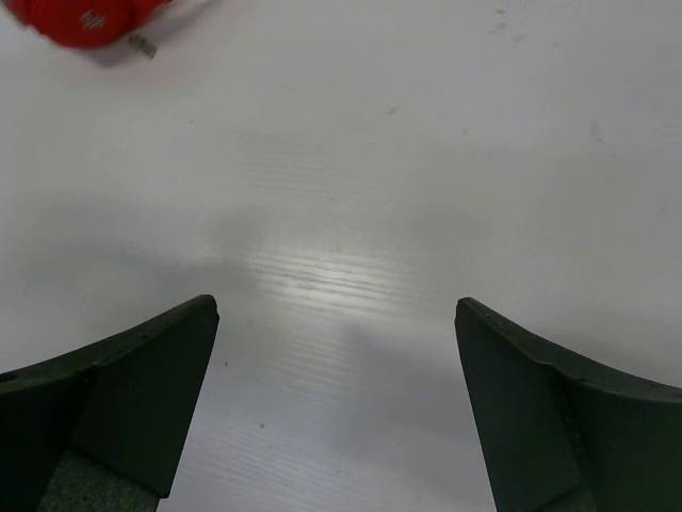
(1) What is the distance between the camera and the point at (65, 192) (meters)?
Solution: 0.31 m.
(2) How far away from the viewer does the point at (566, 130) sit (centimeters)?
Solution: 24 cm.
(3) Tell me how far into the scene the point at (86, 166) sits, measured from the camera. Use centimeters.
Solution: 31 cm.
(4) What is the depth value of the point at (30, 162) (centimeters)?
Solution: 33 cm.
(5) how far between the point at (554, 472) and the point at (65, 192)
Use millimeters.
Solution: 358 mm.
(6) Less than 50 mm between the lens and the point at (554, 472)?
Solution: No.
